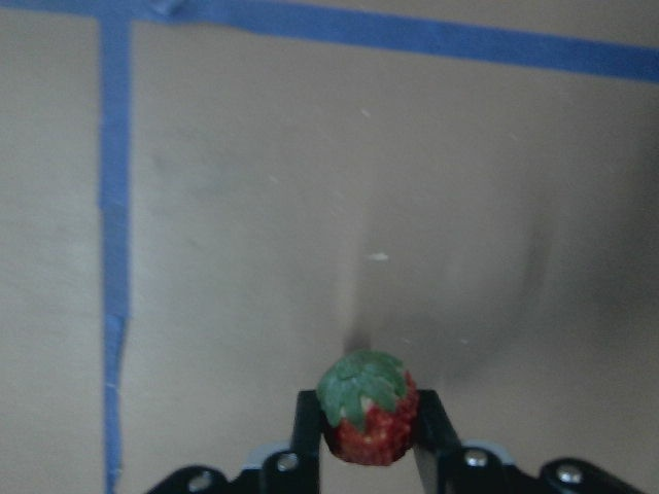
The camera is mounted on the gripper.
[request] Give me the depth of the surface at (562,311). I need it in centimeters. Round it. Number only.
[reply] 17
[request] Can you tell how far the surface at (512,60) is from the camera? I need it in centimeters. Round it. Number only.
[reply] 15
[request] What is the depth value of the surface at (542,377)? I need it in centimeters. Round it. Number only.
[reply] 17
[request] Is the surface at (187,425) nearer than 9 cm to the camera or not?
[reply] No.
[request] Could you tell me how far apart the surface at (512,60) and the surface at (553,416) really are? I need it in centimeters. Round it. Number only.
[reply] 13
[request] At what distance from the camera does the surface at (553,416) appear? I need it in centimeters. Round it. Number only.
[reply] 17
